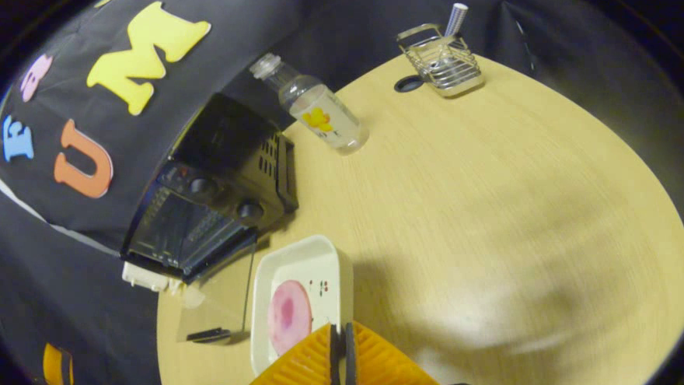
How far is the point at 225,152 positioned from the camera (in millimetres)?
289

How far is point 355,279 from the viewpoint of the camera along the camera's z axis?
23.1cm

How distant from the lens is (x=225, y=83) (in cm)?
54.4

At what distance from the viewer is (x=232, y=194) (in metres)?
0.276

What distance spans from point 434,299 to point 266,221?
23.6 cm

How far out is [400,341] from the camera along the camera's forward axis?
0.166 meters

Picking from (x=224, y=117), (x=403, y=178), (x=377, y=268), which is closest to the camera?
(x=377, y=268)

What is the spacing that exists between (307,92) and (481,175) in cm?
21.6

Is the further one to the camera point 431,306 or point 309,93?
point 309,93

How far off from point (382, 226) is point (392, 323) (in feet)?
0.360

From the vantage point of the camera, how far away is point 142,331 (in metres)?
0.590

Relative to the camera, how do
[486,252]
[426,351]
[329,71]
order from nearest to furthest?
[426,351]
[486,252]
[329,71]

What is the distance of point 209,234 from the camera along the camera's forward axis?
0.387m

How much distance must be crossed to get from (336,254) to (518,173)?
18.4cm

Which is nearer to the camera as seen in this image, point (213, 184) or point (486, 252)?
point (486, 252)

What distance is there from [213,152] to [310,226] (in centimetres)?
16.3

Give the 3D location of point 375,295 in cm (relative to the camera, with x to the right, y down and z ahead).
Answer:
(3.2, 10.6, 20.7)

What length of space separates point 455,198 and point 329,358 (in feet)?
0.614

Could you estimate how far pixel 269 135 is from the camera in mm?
418

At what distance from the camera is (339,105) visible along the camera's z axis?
0.995 feet

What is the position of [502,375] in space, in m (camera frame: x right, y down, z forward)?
(0.119, 0.139, 0.100)

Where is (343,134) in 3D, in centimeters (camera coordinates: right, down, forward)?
(0.2, -8.7, 31.9)

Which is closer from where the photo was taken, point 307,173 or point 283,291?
point 283,291
